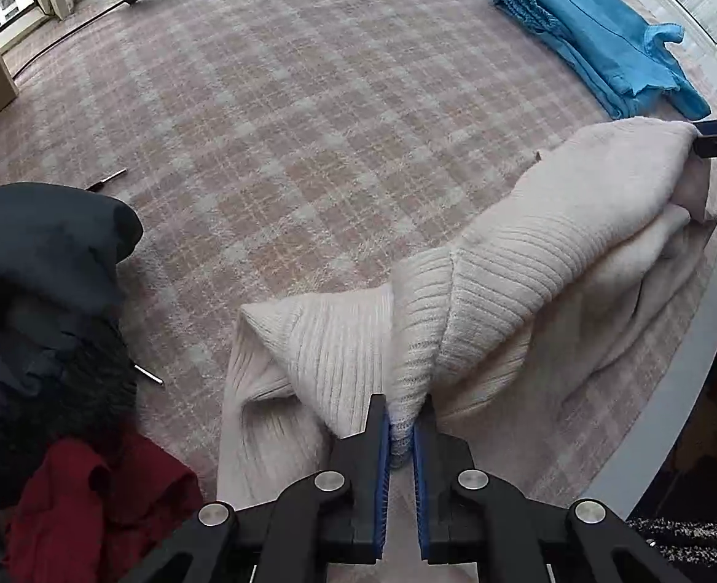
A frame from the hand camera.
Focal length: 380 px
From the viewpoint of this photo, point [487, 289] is 4.9 in away.
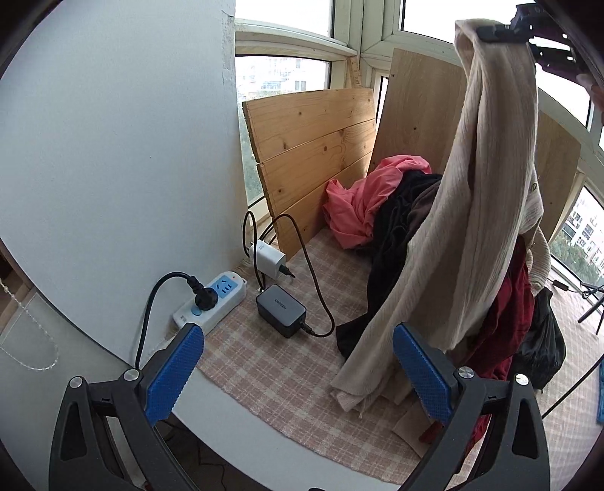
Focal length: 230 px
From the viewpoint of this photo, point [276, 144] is 11.7 in away.
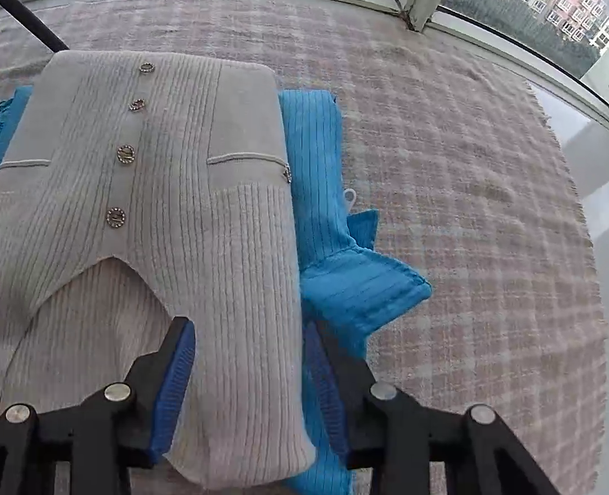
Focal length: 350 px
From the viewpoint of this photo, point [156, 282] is 6.4 in away.
